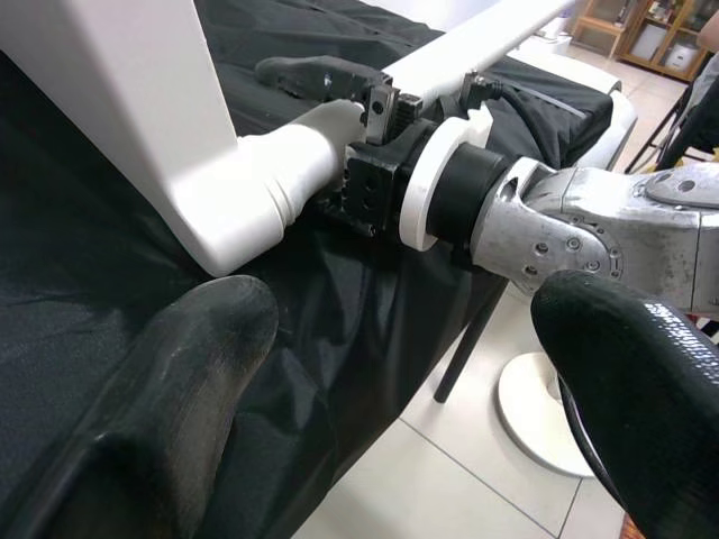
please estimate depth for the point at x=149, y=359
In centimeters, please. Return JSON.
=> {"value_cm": 6.4}
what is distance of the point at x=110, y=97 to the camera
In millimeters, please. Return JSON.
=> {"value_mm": 160}
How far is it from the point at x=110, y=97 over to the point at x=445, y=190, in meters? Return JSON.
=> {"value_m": 0.135}
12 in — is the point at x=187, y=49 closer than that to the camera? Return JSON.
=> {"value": true}
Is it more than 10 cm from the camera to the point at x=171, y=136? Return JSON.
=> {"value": true}
